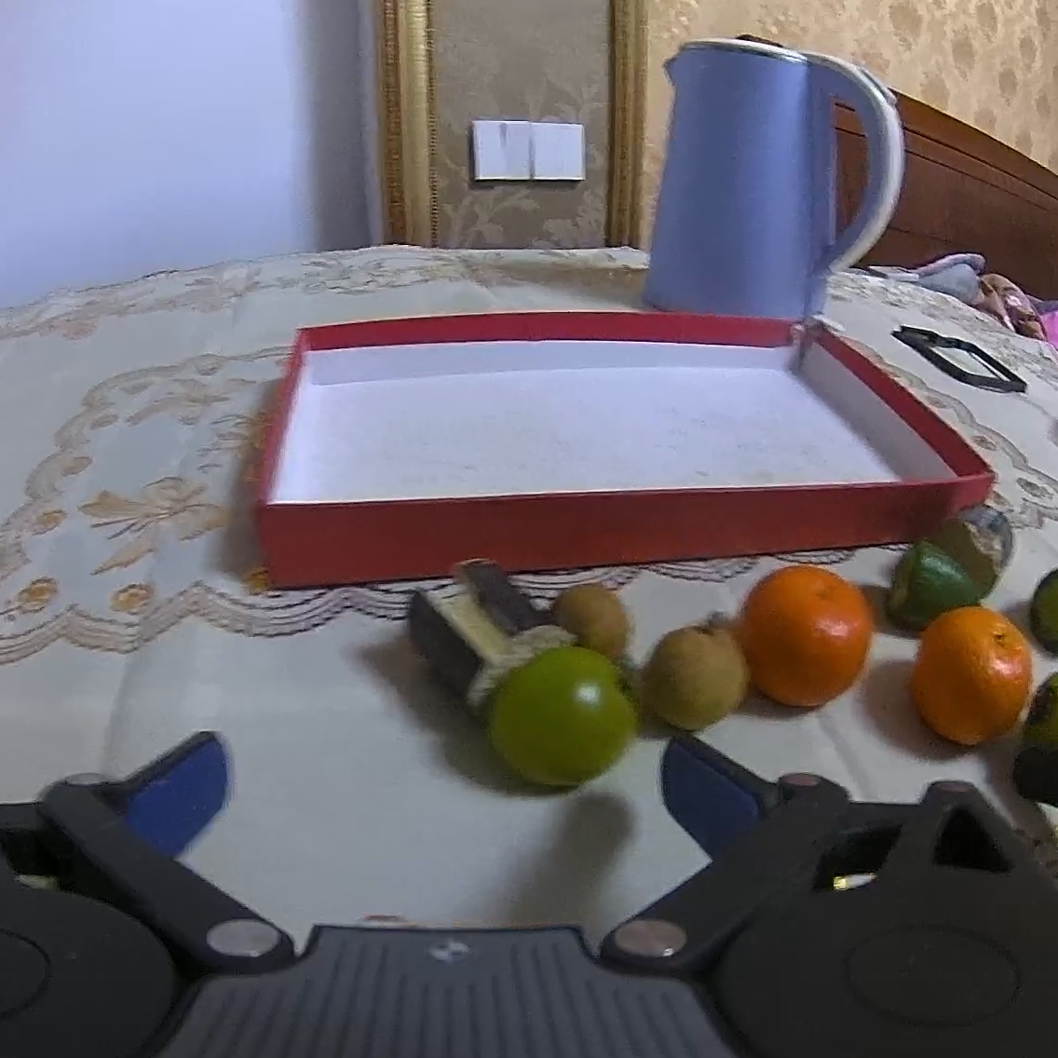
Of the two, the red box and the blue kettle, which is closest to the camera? It looks like the red box is nearer.
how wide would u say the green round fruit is I'd estimate 3.6cm.
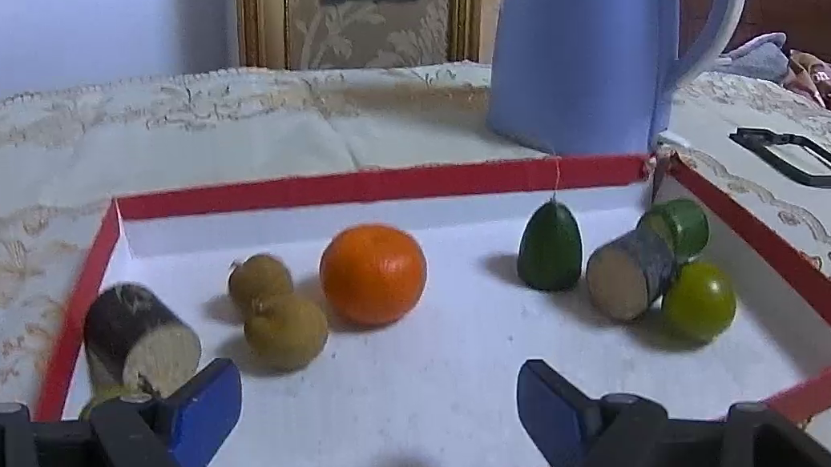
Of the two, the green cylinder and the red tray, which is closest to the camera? It looks like the red tray is nearer.
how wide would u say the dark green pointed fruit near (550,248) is I'd estimate 2.9cm.
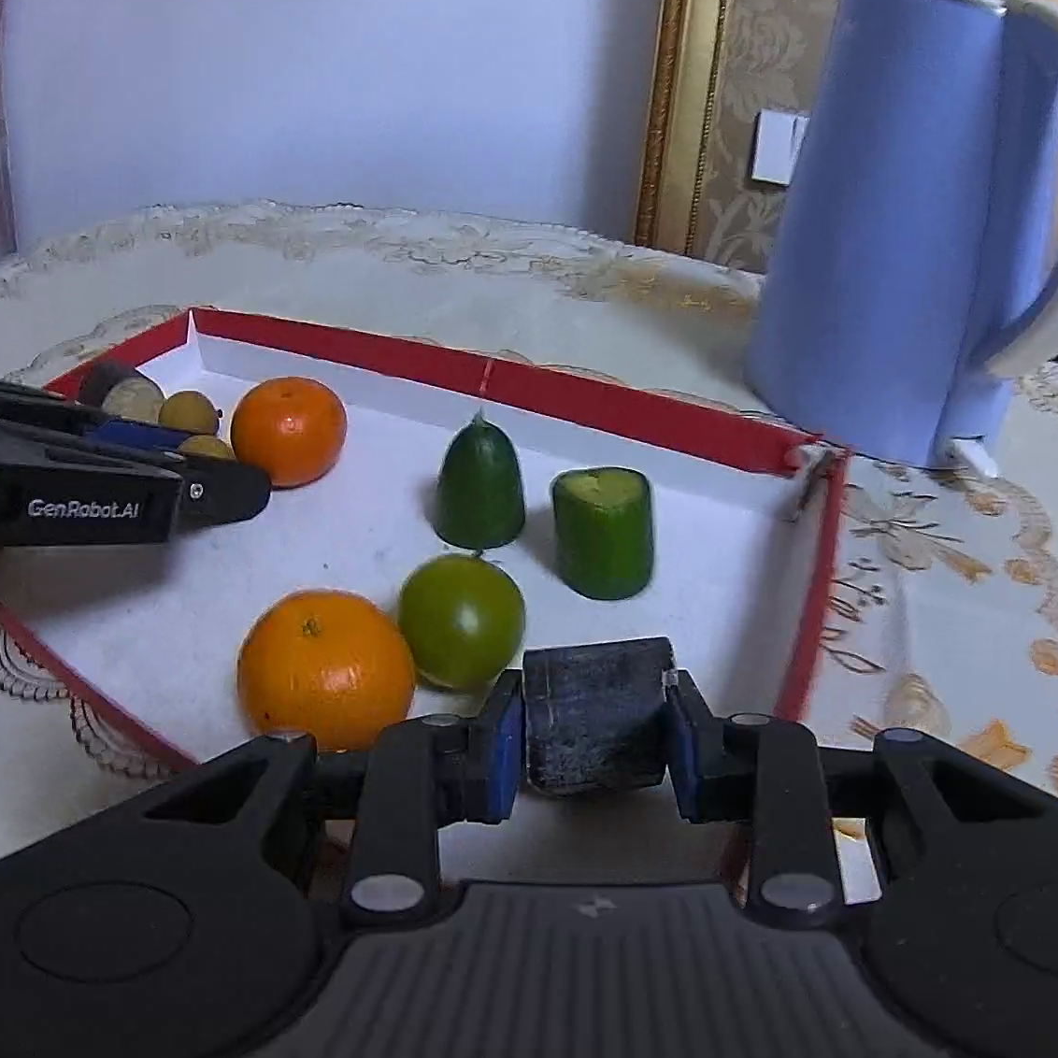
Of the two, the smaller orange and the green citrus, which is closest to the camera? It looks like the smaller orange is nearer.
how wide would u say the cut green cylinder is I'd estimate 3.1cm.
